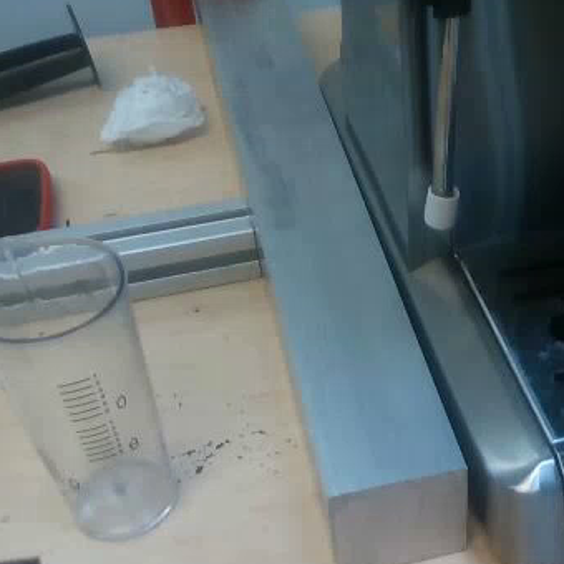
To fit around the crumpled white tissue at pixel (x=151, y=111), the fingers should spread 53 millimetres.
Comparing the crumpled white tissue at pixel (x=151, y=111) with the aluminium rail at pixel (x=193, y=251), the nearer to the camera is the aluminium rail.
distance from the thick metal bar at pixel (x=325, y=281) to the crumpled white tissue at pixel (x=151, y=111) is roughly 217 millimetres
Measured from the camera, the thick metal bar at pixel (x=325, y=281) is 421 millimetres away.
